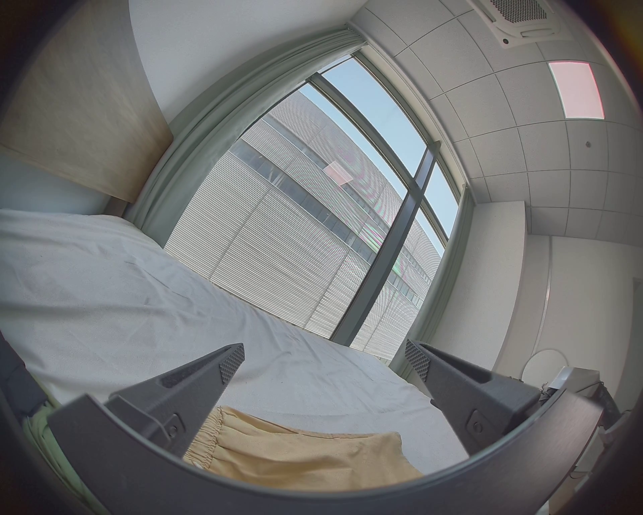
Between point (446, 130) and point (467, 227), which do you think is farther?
point (467, 227)

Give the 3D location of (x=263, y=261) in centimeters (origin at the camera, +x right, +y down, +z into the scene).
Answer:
(-36.7, 1.9, 106.7)

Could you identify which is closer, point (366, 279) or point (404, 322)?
point (366, 279)

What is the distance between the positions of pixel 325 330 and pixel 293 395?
1.01 meters

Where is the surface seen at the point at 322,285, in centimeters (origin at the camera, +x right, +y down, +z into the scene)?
(0.4, 20.4, 128.0)

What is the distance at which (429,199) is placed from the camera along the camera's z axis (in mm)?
1803

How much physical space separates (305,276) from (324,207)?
1.700 feet

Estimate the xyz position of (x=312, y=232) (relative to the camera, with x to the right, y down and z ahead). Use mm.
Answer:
(-59, -183, 1207)

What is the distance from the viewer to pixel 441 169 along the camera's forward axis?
1938 millimetres

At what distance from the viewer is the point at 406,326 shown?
1.67 m

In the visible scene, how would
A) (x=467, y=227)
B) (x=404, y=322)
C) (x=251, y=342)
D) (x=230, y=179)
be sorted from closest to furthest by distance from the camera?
(x=251, y=342)
(x=230, y=179)
(x=404, y=322)
(x=467, y=227)

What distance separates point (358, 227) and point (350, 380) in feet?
3.60

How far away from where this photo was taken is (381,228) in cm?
152.1

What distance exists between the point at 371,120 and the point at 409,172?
2.092 feet

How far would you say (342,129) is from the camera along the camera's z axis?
1251 millimetres

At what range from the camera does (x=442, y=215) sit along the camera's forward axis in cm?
195.4

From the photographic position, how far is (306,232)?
1184 mm

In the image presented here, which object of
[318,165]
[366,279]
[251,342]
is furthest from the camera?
[366,279]

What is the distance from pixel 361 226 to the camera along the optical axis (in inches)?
55.53

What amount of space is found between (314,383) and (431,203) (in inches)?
85.94

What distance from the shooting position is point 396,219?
1571 mm

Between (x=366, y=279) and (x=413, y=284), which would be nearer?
(x=366, y=279)

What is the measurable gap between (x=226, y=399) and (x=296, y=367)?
314 mm
